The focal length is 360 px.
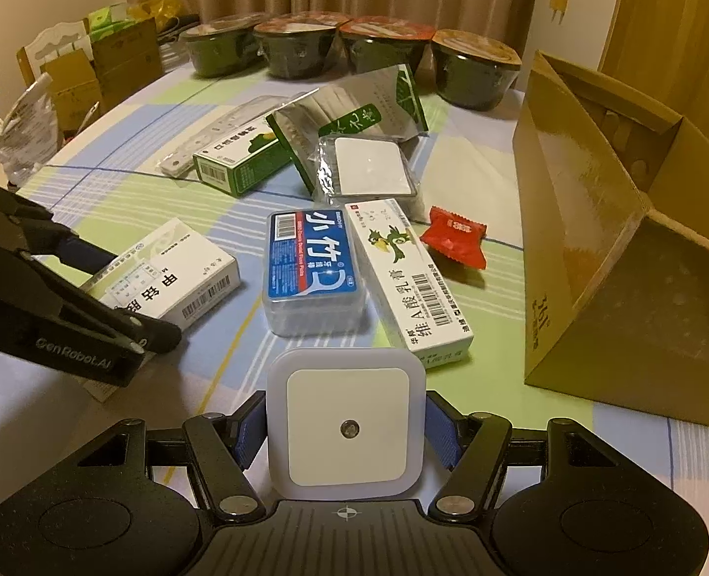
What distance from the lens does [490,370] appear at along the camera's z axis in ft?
0.635

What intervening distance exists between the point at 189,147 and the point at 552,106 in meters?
0.324

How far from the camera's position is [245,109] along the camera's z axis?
14.48 inches

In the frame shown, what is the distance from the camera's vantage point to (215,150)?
0.965 ft

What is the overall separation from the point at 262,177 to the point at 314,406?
0.247m

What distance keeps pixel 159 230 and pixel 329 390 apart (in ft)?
0.591

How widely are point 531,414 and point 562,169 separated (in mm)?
145

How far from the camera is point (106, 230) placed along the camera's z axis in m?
0.266

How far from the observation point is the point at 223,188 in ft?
0.971

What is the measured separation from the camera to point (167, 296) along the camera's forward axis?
0.189m

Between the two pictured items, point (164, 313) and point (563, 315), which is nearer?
point (563, 315)

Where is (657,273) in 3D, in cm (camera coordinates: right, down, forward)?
(12.4, -0.9, 11.5)

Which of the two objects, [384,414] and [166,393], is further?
[166,393]

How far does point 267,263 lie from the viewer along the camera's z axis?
20.0 cm

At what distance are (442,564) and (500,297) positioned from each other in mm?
206

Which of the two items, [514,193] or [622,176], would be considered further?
[514,193]

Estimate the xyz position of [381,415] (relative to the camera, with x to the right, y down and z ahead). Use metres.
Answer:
(0.009, 0.041, 0.114)

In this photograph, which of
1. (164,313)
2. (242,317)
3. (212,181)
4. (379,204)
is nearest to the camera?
(164,313)

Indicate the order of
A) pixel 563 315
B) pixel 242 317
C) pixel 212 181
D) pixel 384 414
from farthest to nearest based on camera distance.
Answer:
pixel 212 181 → pixel 242 317 → pixel 563 315 → pixel 384 414

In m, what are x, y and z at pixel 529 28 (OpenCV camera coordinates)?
(0.622, -0.932, 0.972)

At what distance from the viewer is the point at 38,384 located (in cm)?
16.8

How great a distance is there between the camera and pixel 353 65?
454mm

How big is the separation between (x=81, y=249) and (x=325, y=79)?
434mm
